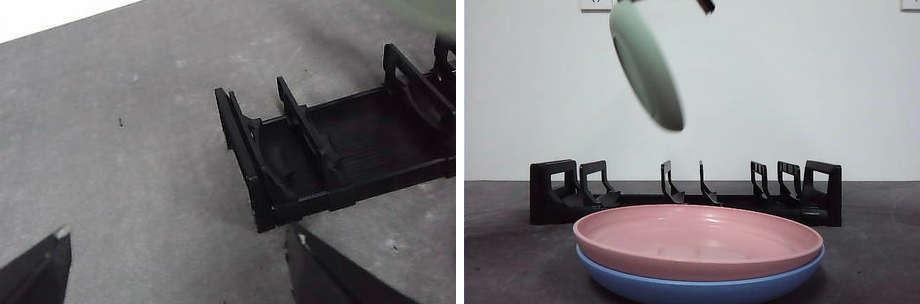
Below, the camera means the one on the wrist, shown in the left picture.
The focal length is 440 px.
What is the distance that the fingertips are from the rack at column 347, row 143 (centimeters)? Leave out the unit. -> 35.6
